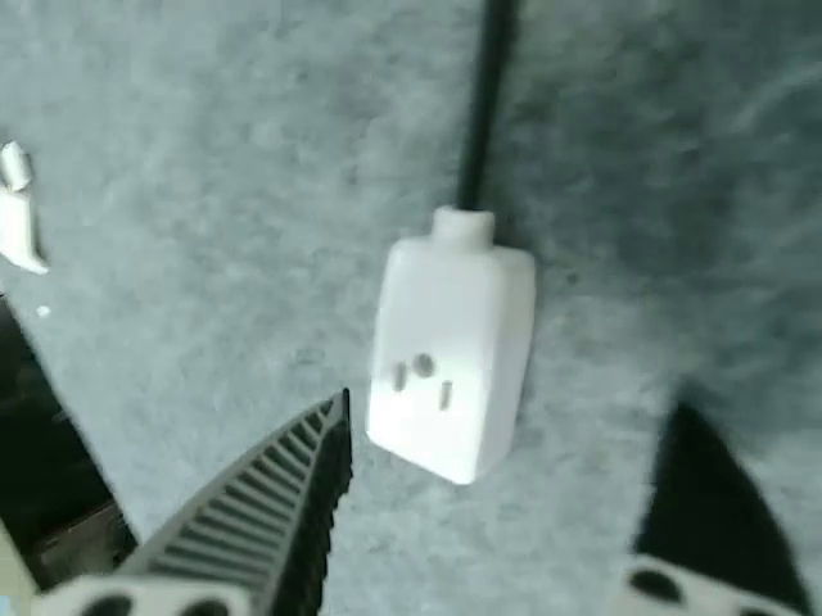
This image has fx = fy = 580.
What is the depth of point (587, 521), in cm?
14.0
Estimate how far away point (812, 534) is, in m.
0.109
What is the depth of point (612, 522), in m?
0.136
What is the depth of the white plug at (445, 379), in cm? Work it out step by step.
True span: about 6.2 cm
Edge pixels: (430, 471), (473, 212)
Span in the image = sqrt((473 - 430)^2 + (471 - 212)^2) = 263 px
Distance = focal length * true span / span in the image = 580 * 6.2 / 263 = 13.7 cm
